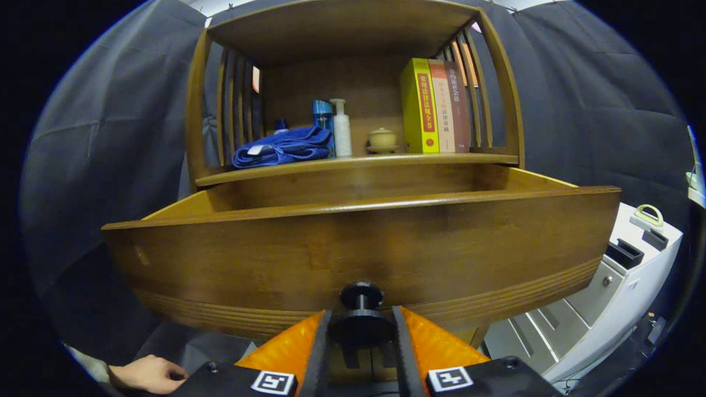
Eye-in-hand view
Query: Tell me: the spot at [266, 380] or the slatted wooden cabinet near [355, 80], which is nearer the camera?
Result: The spot at [266, 380] is nearer.
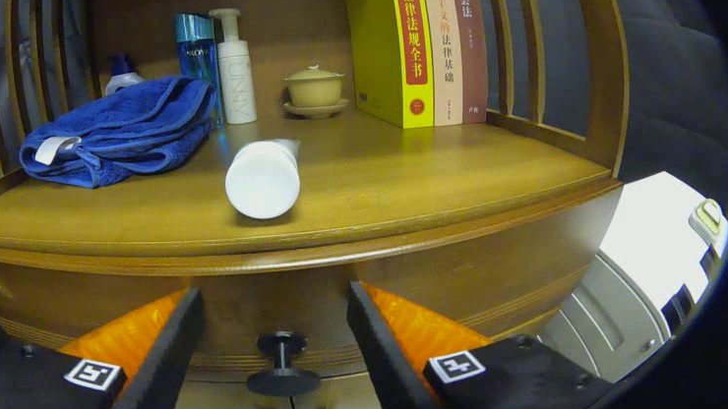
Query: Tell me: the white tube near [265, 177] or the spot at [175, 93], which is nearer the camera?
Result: The white tube near [265, 177] is nearer.
